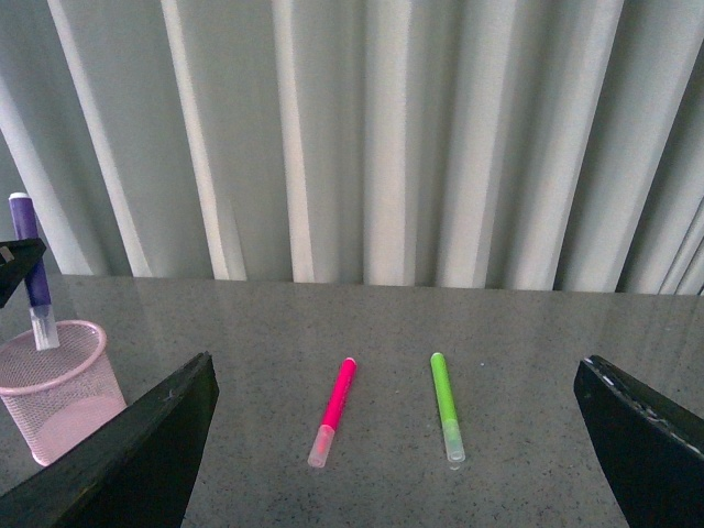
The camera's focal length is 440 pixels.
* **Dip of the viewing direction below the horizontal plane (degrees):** 28
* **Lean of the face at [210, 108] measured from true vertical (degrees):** 3
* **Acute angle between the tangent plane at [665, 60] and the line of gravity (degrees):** 4
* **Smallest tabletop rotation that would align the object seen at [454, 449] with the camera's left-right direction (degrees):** 89
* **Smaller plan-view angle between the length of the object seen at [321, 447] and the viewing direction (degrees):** 14
